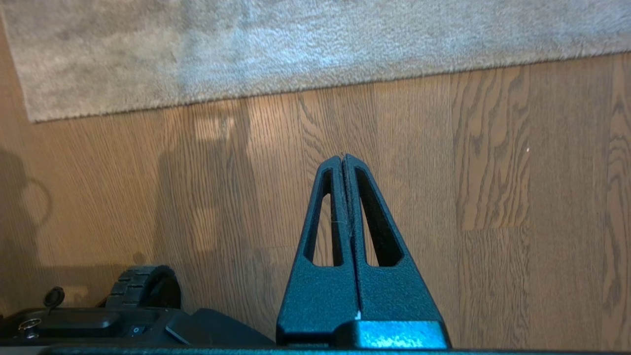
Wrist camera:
The camera is separated from the spot at pixel [268, 324] by 60 centimeters.
Measured from the camera, the spot at pixel [145, 41] is 52 centimeters away.
The distance between the lens and the spot at pixel [507, 48] is 50 centimeters.
Along the camera's viewing axis, the spot at pixel [234, 106] is 54 centimeters out.
The distance between the lens and the spot at pixel [509, 150] is 53 centimeters.
The spot at pixel [322, 113] lies at roughly 54 centimeters from the camera.
The z-distance from the camera to the spot at pixel [244, 131] is 55 centimeters.
